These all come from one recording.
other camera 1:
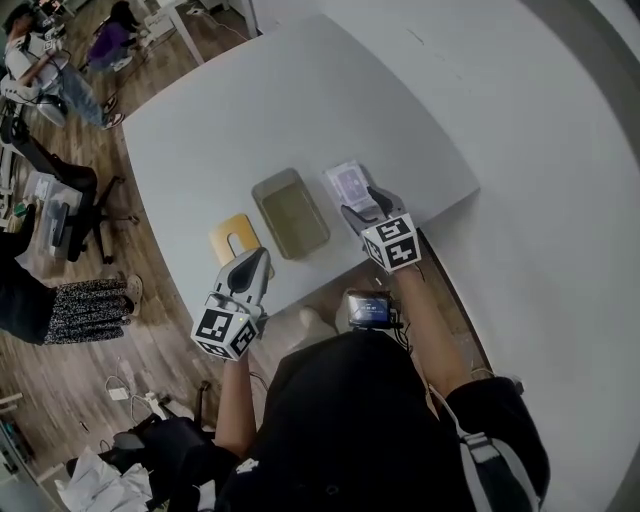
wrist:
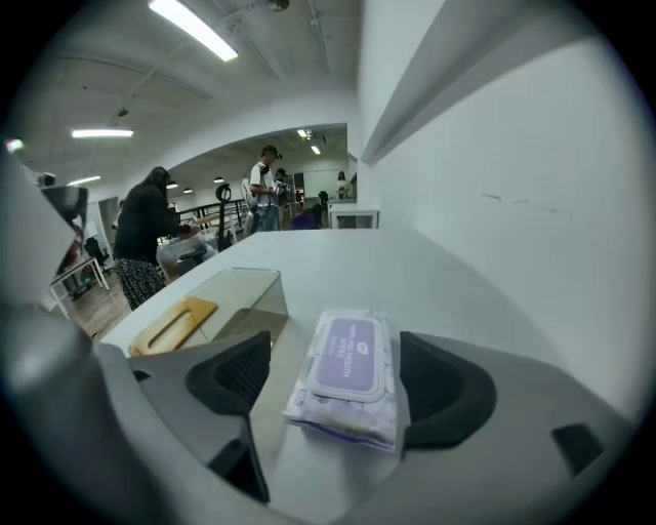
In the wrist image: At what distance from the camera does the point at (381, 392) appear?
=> about 4.2 in
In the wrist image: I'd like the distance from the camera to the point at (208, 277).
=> about 17.4 in
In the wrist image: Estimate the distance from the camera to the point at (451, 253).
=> about 20.2 in
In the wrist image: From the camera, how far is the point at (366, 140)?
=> about 56.8 in
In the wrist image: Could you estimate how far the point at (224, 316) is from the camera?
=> about 10.0 in
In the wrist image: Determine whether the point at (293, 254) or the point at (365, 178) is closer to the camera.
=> the point at (293, 254)
